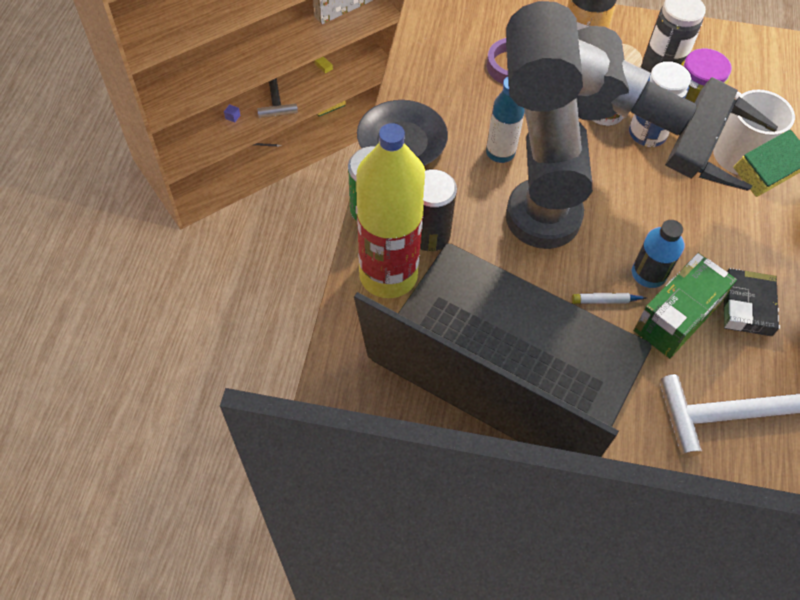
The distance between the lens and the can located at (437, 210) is 121 centimetres.
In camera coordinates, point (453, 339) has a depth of 121 centimetres.
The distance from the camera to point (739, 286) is 125 centimetres.
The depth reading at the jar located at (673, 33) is 139 centimetres.
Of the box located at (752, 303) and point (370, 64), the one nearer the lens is the box located at (752, 303).
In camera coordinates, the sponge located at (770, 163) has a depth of 118 centimetres.
